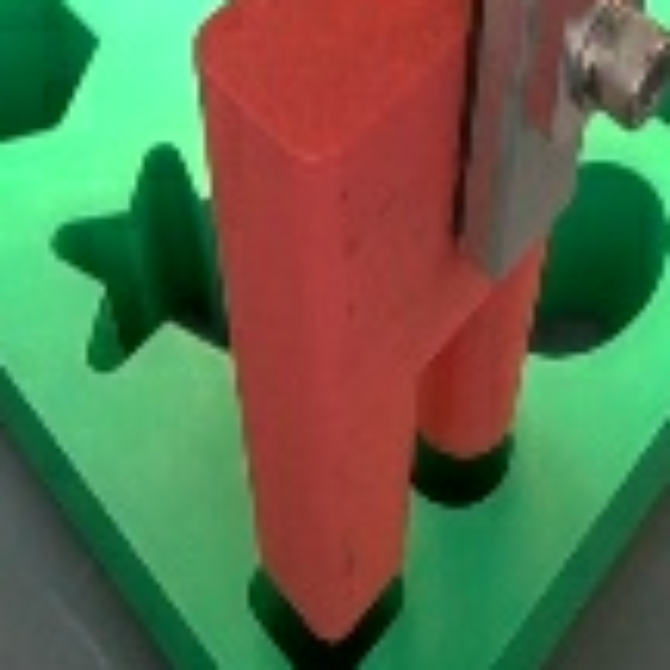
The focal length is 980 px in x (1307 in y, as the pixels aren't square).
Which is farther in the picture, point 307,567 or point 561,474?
point 561,474

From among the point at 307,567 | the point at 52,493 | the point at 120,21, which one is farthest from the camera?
the point at 120,21

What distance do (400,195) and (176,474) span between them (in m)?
0.11

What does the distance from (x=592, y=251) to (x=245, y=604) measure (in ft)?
0.43

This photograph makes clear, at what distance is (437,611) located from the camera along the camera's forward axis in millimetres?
200

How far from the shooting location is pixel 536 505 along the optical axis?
211 millimetres

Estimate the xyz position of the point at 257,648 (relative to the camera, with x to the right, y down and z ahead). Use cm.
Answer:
(-1.6, 4.8, 19.8)

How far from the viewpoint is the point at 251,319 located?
0.459 ft

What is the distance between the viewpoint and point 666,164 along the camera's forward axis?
25.6 centimetres

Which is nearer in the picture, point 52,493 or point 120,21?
point 52,493

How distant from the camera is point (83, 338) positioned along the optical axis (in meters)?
0.23

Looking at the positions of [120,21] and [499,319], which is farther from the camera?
[120,21]

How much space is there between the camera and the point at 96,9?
0.29 meters

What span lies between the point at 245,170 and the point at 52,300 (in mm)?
132

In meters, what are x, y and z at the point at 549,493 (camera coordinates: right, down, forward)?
(0.047, 0.026, 0.212)

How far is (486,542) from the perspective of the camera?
0.21m

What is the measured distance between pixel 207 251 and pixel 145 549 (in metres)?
0.08

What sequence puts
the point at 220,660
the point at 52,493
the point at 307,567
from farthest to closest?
1. the point at 52,493
2. the point at 220,660
3. the point at 307,567

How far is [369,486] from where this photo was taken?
0.16 metres

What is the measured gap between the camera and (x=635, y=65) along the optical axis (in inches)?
4.29

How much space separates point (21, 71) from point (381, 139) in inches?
8.88

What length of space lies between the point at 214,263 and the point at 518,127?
0.523 feet

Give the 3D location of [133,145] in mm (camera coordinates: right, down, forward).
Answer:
(-54, -38, 262)
